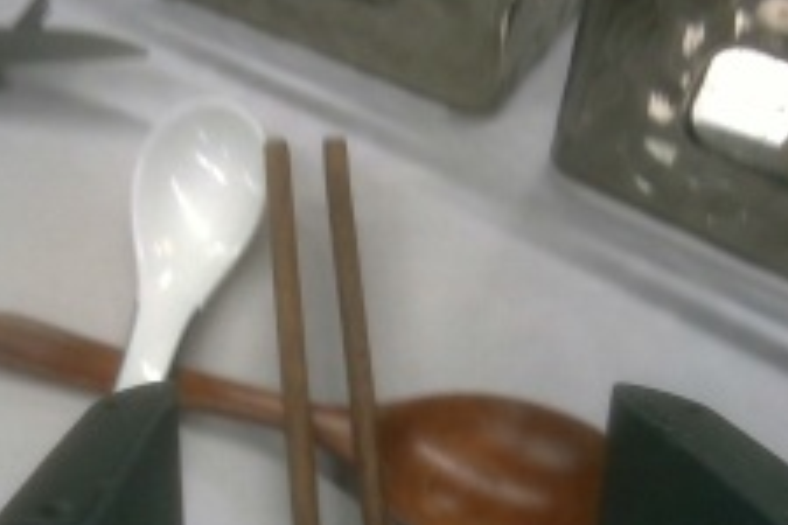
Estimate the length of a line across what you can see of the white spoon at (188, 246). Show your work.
Real span ≈ 3.4 cm
Edges: (129, 241), (245, 251)
Apparent span = sqrt((245 - 129)^2 + (251 - 241)^2) = 116 px
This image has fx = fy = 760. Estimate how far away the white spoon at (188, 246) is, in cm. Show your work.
Depth = focal length * real span / apparent span = 760 * 3.4 / 116 = 22.3 cm
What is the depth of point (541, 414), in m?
0.18
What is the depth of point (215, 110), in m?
0.23
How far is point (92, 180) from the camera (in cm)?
25.1
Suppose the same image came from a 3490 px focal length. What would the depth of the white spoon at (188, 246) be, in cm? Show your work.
Depth = focal length * real span / apparent span = 3490 * 3.4 / 116 = 102.3 cm
